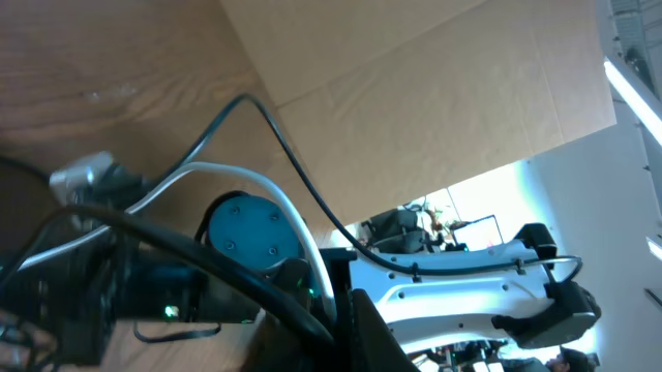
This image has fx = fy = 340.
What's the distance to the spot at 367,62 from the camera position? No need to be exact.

86 centimetres

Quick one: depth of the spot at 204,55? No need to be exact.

70 centimetres

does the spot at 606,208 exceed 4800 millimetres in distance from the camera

No

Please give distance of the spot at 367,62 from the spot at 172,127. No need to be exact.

52 centimetres

